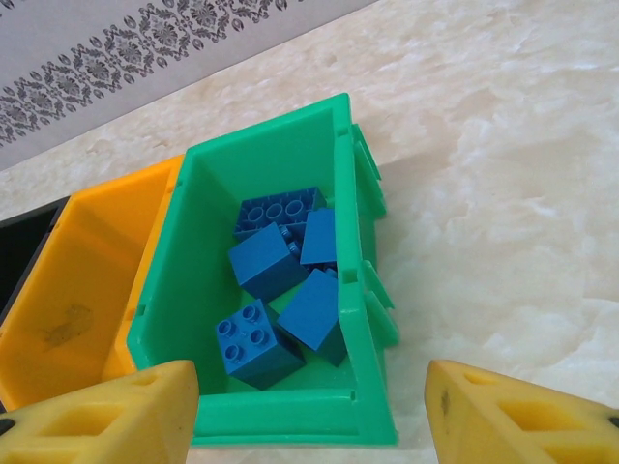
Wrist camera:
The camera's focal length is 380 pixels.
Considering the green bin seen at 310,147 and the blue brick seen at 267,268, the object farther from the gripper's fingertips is the green bin.
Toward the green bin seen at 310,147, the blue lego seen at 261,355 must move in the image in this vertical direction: up.
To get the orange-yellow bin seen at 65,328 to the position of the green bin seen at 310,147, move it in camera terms 17.8 cm right, 12.4 cm up and 2.9 cm back.
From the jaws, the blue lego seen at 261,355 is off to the left as seen in the photo.
